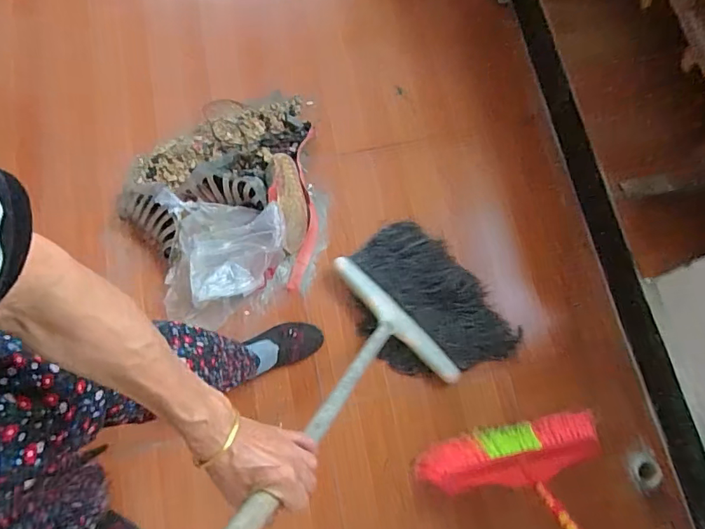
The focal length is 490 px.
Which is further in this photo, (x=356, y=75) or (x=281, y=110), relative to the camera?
(x=356, y=75)

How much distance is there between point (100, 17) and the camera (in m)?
1.41

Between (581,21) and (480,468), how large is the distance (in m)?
1.10

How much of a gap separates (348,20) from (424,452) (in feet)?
4.13

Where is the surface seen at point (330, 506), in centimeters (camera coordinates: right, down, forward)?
(-4.7, 50.8, 102.9)

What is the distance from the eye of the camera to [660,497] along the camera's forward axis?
1.02m

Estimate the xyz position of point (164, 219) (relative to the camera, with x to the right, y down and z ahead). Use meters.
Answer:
(-0.438, -0.104, 1.145)

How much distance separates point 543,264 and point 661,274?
0.39 metres

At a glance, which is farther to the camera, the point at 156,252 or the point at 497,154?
the point at 497,154

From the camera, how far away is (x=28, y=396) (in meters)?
0.42

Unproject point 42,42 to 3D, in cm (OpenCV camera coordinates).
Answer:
(-87.5, -62.6, 138.6)

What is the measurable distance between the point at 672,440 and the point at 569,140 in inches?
30.66

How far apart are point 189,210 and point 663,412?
3.734 ft

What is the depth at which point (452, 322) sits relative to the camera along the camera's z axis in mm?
1095

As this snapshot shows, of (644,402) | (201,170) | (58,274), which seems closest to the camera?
(58,274)

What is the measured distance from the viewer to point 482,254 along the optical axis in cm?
153.9

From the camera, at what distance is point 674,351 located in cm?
102.2

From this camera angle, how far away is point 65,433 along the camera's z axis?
1.527 feet

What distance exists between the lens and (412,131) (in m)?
1.64

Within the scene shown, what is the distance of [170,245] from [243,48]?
2.520ft

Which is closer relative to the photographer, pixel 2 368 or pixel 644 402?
pixel 2 368

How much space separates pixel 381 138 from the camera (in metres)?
1.66

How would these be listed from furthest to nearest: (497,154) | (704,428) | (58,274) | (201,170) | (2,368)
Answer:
(497,154), (201,170), (704,428), (2,368), (58,274)
